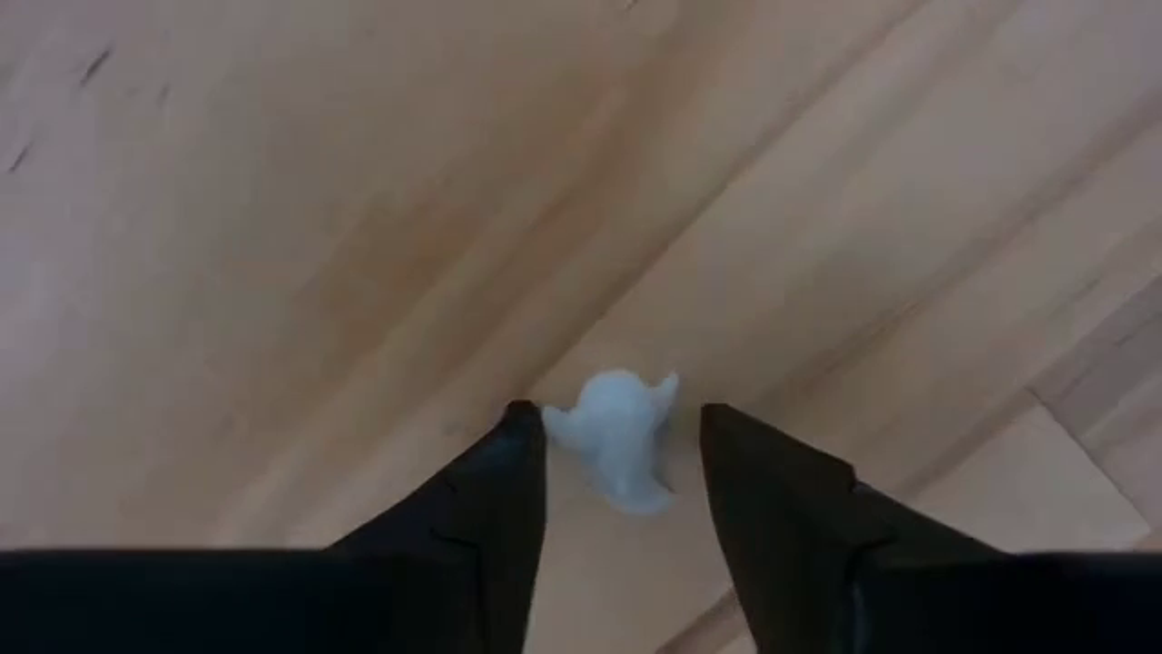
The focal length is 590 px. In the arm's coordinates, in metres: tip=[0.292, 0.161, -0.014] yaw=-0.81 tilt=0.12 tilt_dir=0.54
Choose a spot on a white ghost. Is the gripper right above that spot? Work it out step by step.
White ghost: pixel (607, 429)
Where the gripper would land: (639, 434)
Gap right in the image ≈ -0.006 m
Gap up in the image ≈ 0.005 m
Image right, in the arm's axes = (cos(yaw), sin(yaw)) = (cos(-0.81), sin(-0.81)) = (0.689, -0.724)
Image up, in the arm's axes = (-sin(yaw), cos(yaw)) = (0.724, 0.689)
Move = gap right × image right + gap up × image up = -0.006 × (0.689, -0.724) + 0.005 × (0.724, 0.689) = (-0.001, 0.008) m
New position = tip + move = (0.292, 0.161) + (-0.001, 0.008) = (0.291, 0.169) m
Distance to move = √((-0.001)² + 0.008²) = 0.008 m
Lined up (within 0.02 m)? 0.008 < 0.02, so yes
